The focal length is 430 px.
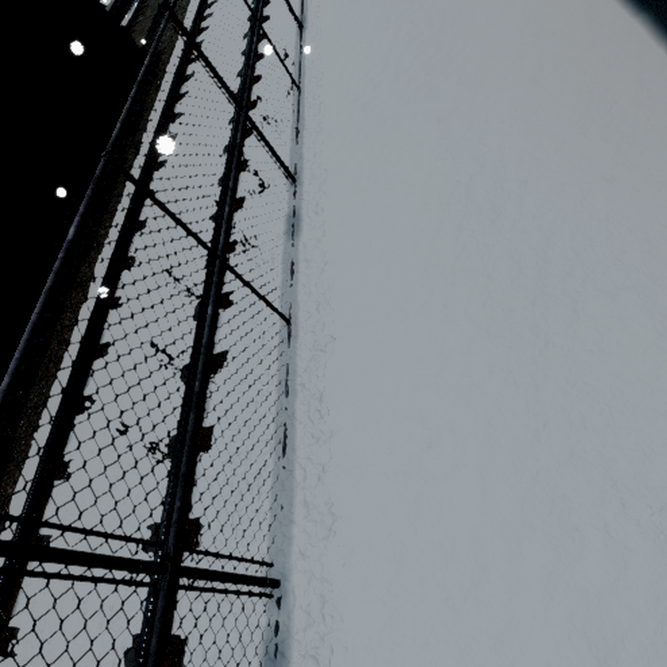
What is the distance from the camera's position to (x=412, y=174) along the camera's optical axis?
436 centimetres

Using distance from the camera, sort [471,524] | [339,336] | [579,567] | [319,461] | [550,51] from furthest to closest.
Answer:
[550,51]
[339,336]
[319,461]
[471,524]
[579,567]

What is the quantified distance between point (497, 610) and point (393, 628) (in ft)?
1.89

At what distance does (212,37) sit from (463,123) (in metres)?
8.05

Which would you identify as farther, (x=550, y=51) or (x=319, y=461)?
(x=550, y=51)

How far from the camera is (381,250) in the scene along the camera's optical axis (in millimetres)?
3978

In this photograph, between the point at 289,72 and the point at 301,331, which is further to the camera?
the point at 289,72

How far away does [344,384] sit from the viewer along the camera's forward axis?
11.3 ft

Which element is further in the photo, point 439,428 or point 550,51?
point 550,51

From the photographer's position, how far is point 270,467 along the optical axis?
3.30 meters

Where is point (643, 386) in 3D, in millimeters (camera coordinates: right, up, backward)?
(1792, -313, -2689)

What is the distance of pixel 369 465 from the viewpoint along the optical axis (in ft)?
9.92

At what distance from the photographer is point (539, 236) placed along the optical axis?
344 centimetres

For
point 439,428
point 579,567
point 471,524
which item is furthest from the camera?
point 439,428

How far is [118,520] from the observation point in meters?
3.75

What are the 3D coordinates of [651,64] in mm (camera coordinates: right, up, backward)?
(2723, 2326, -3990)

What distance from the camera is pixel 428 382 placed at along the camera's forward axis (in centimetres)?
315

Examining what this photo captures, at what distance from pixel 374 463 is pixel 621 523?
4.47ft

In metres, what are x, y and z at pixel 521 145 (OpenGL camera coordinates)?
(1.67, 1.69, -4.04)

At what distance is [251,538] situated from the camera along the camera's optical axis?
3.05m

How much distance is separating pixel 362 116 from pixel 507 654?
524 cm

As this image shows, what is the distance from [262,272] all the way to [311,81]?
140 inches

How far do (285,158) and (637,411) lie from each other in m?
4.52
